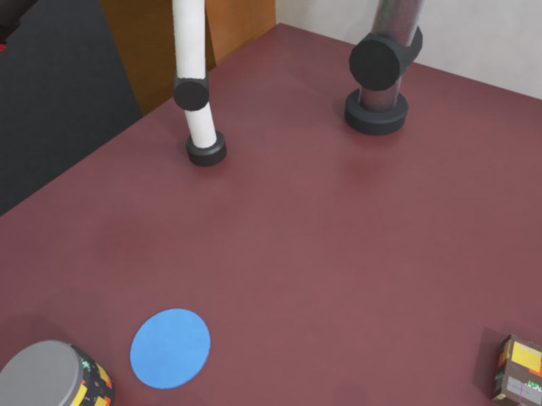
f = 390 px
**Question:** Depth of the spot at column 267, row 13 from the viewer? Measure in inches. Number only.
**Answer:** 43.6

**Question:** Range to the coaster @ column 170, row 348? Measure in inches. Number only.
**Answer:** 18.8

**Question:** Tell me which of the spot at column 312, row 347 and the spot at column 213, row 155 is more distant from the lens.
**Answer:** spot at column 213, row 155

